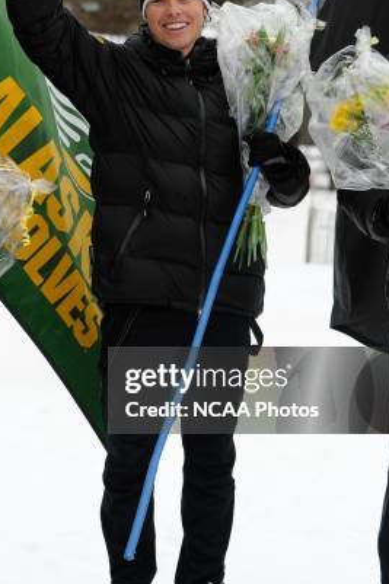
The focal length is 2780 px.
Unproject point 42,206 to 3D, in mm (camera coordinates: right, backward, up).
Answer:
(-504, -9243, 286)

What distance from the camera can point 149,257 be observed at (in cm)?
751

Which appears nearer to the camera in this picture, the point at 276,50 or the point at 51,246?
the point at 276,50

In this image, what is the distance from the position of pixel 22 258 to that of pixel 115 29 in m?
44.2

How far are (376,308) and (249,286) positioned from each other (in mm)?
973

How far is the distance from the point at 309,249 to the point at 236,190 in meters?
18.8

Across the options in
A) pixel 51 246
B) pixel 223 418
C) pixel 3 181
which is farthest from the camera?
pixel 51 246

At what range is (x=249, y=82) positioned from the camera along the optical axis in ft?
25.1

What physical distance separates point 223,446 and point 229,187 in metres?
0.74

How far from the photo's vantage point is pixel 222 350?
772 centimetres

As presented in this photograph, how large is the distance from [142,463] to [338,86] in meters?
1.28

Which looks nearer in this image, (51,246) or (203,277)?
(203,277)

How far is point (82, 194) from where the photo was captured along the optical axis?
9493 millimetres

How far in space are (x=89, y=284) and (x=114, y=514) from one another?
1682mm

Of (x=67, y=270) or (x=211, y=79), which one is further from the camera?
(x=67, y=270)

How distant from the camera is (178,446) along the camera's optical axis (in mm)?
12436

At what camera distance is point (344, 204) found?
25.1ft

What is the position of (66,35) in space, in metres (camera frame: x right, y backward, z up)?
(-0.35, -7.52, 0.69)

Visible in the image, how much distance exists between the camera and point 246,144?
25.1 ft

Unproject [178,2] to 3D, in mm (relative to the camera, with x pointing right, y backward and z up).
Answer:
(-44, -7631, 797)

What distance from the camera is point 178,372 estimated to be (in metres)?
7.70

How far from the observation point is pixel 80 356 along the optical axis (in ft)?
30.3

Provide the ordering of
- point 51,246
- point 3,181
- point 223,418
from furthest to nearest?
point 51,246 > point 223,418 > point 3,181
